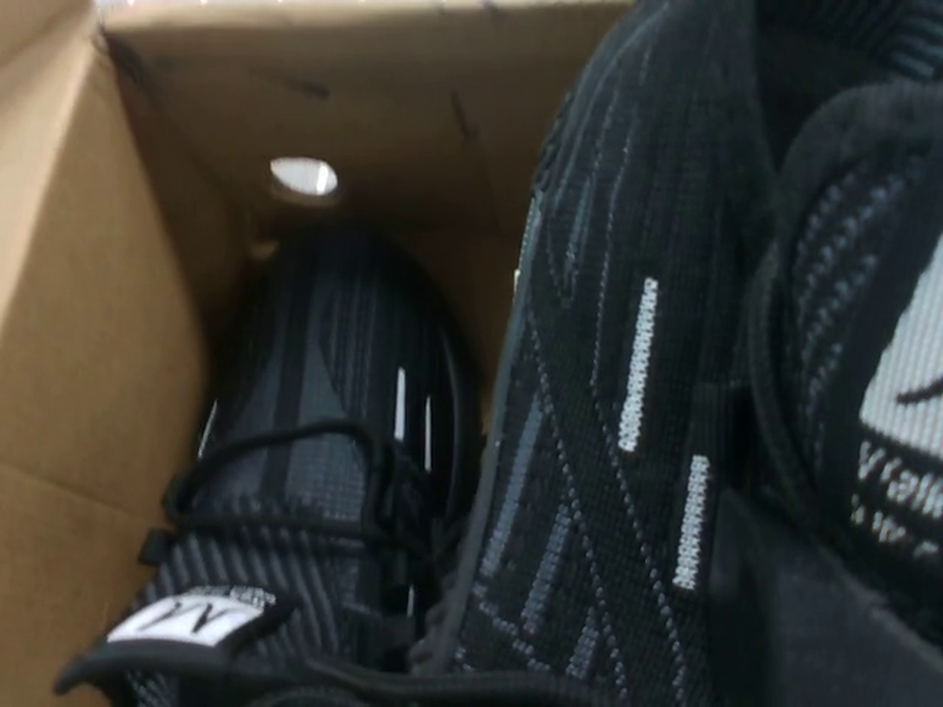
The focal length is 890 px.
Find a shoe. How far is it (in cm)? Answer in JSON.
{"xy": [342, 445], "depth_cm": 26.7}
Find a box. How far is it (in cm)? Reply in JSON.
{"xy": [145, 124], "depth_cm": 28.6}
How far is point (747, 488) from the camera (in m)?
0.11
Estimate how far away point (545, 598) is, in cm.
11.8
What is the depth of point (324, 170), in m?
0.33
